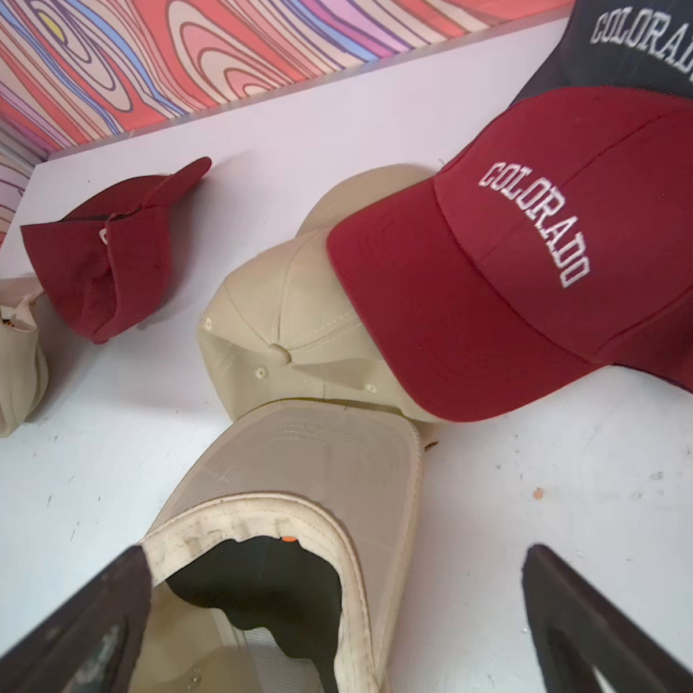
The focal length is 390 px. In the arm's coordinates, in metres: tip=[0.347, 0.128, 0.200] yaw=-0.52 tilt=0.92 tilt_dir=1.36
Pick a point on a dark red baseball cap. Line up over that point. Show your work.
Dark red baseball cap: at (584, 249)
Where the gripper would land: (447, 540)
Gap right in the image ≈ 0.095 m
Gap up in the image ≈ 0.135 m
Image right, in the arm's axes = (cos(yaw), sin(yaw)) = (cos(-0.52), sin(-0.52)) = (0.868, -0.497)
Image up, in the arm's axes = (-sin(yaw), cos(yaw)) = (0.497, 0.868)
Move = gap right × image right + gap up × image up = 0.095 × (0.868, -0.497) + 0.135 × (0.497, 0.868) = (0.150, 0.070) m
New position = tip + move = (0.347, 0.128) + (0.150, 0.070) = (0.497, 0.198) m
Length of the move = √(0.150² + 0.070²) = 0.166 m
Lined up before moving (within 0.02 m)? 0.166 ≥ 0.02, so no
